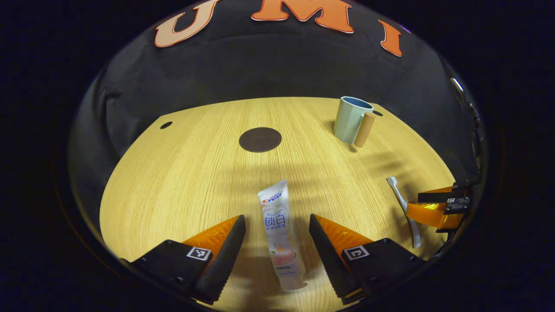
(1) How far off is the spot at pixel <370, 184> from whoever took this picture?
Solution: 19.1 cm
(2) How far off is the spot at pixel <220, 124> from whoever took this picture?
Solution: 32.7 cm
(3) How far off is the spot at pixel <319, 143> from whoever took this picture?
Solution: 26.7 cm
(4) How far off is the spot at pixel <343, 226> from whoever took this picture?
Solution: 10.7 cm
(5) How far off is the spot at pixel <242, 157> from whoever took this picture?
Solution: 23.9 cm
